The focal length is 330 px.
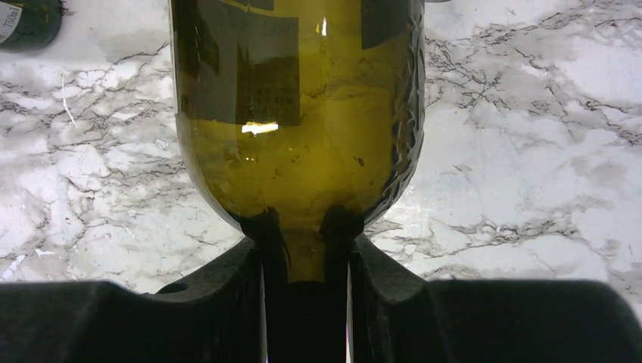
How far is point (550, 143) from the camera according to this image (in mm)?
252

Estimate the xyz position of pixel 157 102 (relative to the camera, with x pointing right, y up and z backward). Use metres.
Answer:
(-0.132, 0.065, -0.260)

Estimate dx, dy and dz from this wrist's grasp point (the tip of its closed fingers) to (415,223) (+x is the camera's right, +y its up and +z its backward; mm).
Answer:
(82, -14, -122)

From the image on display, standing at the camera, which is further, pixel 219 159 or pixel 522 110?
pixel 522 110

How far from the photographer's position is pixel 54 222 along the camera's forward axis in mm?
288

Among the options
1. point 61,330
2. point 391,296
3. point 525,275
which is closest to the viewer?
point 61,330

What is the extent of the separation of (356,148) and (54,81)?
0.297m

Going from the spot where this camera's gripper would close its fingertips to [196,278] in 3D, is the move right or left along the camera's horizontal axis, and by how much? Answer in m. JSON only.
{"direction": "left", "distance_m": 0.027}

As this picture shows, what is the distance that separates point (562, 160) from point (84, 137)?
1.265ft

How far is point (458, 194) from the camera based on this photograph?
0.866ft

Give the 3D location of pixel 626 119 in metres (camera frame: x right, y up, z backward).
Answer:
(0.229, 0.049, -0.245)

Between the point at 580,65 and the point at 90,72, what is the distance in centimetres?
37.4

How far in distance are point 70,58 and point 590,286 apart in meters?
0.336

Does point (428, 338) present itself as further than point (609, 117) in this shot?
No

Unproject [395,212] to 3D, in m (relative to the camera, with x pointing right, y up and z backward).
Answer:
(0.060, -0.024, -0.270)

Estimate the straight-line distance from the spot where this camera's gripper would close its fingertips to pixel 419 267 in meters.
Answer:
0.165

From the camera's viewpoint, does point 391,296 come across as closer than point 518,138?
Yes

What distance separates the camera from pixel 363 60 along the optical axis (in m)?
0.075

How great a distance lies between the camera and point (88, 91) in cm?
26.1

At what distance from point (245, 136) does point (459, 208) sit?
0.230 metres

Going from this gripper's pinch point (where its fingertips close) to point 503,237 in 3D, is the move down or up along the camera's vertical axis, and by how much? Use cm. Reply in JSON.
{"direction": "down", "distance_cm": 2.6}

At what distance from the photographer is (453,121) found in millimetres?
252

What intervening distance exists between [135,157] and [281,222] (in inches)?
9.25

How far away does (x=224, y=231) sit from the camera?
28.2 cm

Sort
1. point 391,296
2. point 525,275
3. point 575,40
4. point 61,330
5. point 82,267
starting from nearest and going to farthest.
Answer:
point 61,330, point 391,296, point 575,40, point 525,275, point 82,267

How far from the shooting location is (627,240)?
265 millimetres

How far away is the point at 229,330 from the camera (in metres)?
0.075
